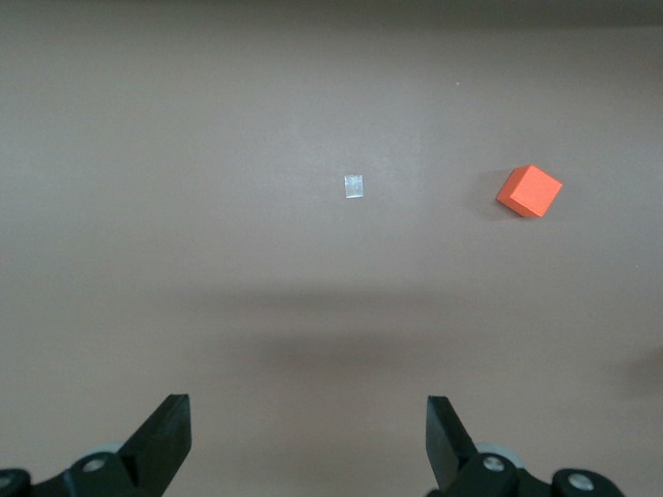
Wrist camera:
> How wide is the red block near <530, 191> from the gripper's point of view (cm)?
6 cm
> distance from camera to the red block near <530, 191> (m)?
0.50 m
